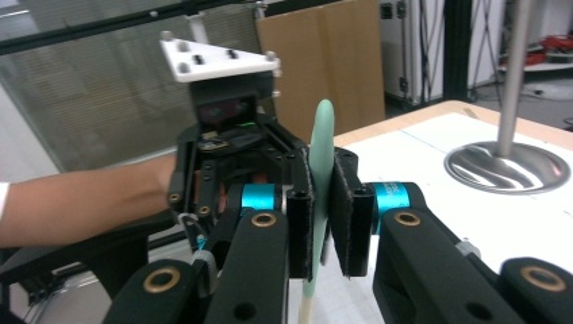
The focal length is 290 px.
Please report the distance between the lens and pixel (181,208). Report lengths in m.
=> 0.173 metres
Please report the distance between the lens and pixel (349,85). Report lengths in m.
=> 2.030 metres
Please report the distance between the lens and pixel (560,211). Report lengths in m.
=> 0.335 metres
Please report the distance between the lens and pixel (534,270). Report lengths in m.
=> 0.051 metres
